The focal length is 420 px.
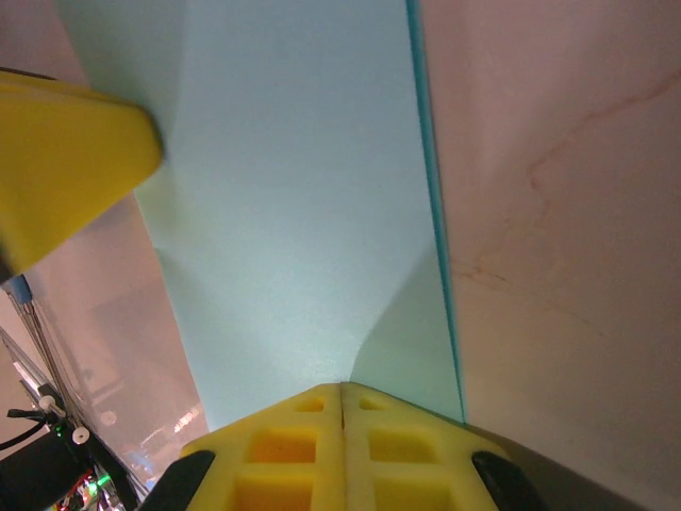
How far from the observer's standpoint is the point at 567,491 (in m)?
0.065

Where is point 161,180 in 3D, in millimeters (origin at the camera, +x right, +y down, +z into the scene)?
(-48, -20, 113)

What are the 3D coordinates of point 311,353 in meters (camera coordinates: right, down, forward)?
(-0.006, 0.023, 0.097)

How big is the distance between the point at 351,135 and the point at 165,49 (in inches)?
2.07

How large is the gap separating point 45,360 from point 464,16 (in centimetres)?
44.3

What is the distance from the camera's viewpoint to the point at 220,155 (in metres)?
0.091

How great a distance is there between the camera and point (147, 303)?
15.6cm

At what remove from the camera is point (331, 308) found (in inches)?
3.38

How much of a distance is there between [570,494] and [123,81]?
0.424ft

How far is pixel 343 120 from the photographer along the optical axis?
0.066 m

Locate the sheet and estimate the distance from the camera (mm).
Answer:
[299, 213], 81 mm

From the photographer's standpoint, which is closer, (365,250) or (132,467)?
(365,250)

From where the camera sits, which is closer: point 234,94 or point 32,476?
point 234,94

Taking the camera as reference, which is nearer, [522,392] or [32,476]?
[522,392]

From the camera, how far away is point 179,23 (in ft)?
0.274

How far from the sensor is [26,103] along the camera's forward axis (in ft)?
0.255

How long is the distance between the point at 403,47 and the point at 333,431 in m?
0.059

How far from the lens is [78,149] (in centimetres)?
8.7
